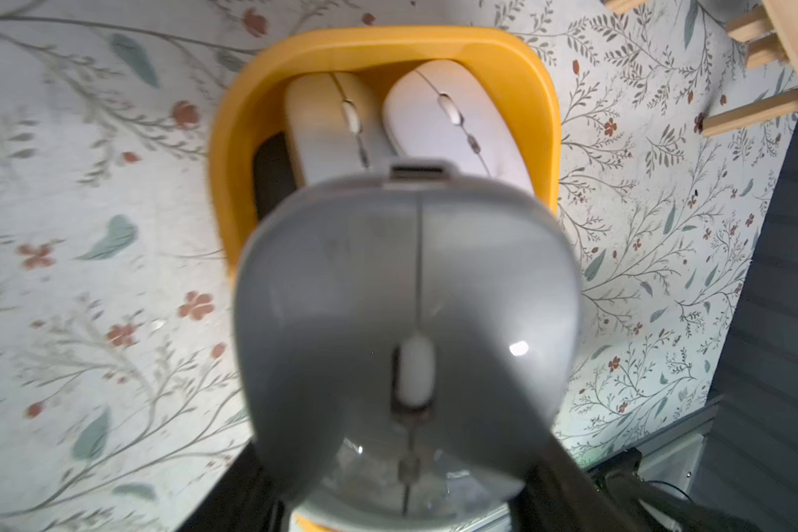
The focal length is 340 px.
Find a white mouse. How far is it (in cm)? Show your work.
Pixel: (338, 142)
Edge pixels: (286, 134), (379, 113)
Apparent size = √((379 - 286)² + (134 - 113)²) = 95 px
Actual size ≈ 4.3 cm
Distance from the camera = focal length × actual size / apparent size = 340 × 4.3 / 95 = 15.4 cm
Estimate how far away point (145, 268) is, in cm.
16.8
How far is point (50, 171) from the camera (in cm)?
14.4
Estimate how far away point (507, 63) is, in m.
0.153
